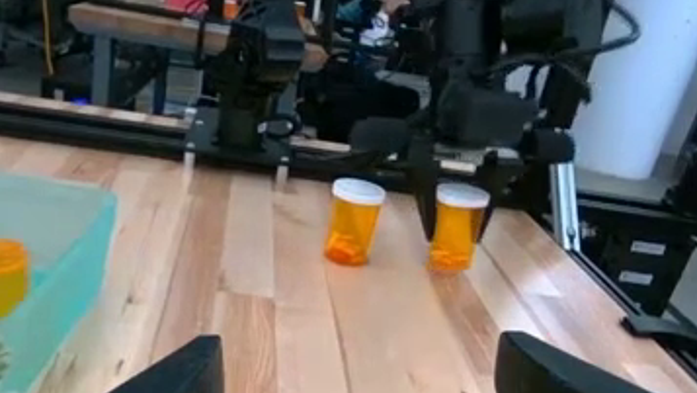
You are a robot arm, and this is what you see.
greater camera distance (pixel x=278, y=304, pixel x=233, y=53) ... pixel x=233, y=53
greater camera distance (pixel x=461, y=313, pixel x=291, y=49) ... pixel x=291, y=49
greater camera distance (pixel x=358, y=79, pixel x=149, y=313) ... pixel x=358, y=79
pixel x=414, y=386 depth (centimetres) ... 40.1
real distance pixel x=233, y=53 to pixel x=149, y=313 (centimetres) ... 36.2
